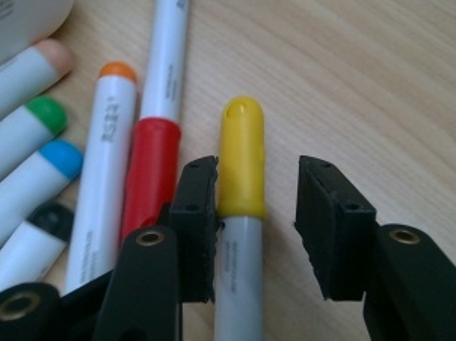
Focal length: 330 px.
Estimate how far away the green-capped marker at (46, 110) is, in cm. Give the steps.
Physical span ≈ 1.4 cm
Edge pixels: (35, 98), (63, 127)
Span in pixels = √((63 − 35)² + (127 − 98)²) = 40 px
Distance = focal length × physical span ÷ span in pixels = 330 × 1.4 ÷ 40 = 11.5 cm
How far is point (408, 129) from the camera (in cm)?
13.9
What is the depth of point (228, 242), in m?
0.095
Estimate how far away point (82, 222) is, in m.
0.100
